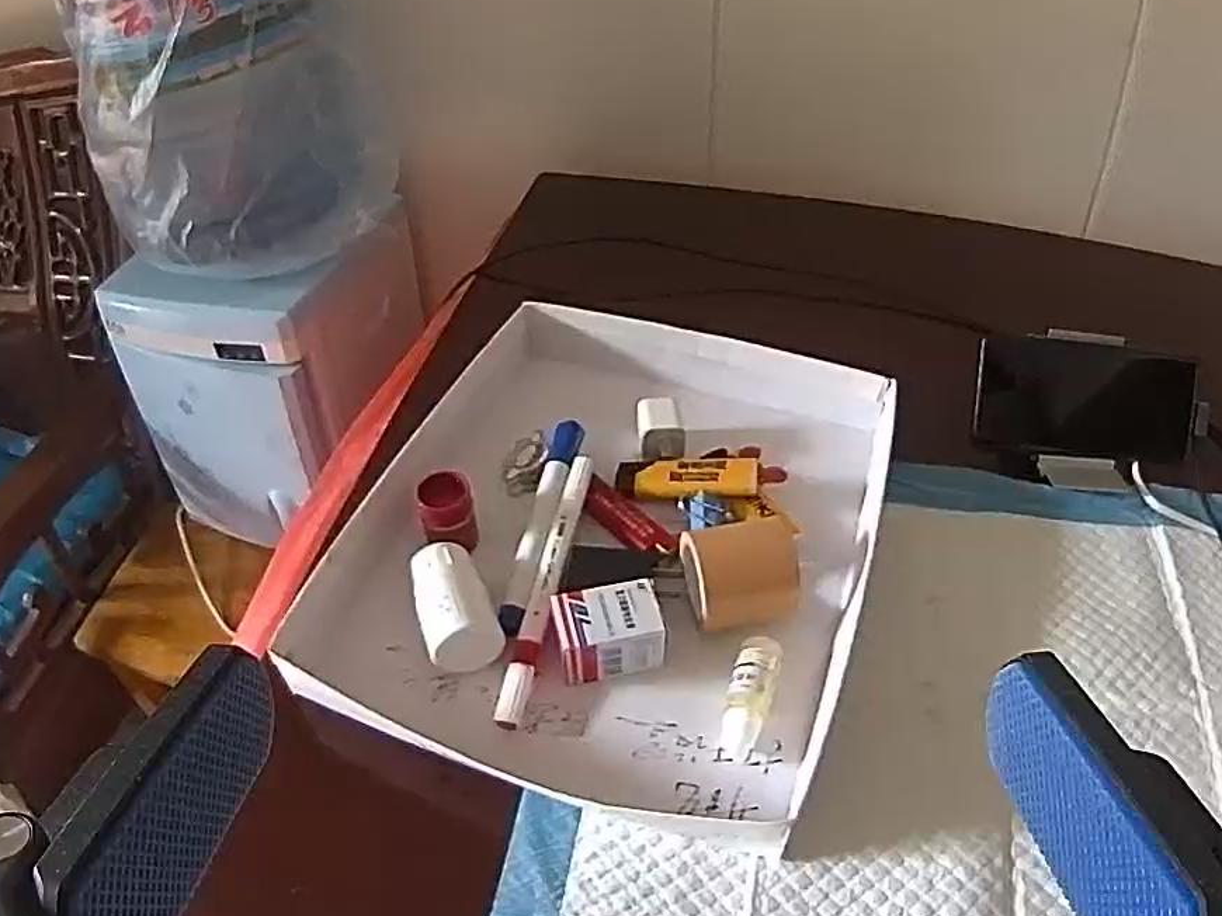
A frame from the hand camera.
Prompt: Find the depth of the box at pixel (635, 746).
Response: About 14.6 inches.

Prompt: how wide would u say the tape roll at pixel (745, 575) is
Response: About 2.1 inches.

Prompt: What's the straight distance from the tape roll at pixel (745, 575) over to the pen at pixel (526, 632)?
Response: About 4.2 inches.

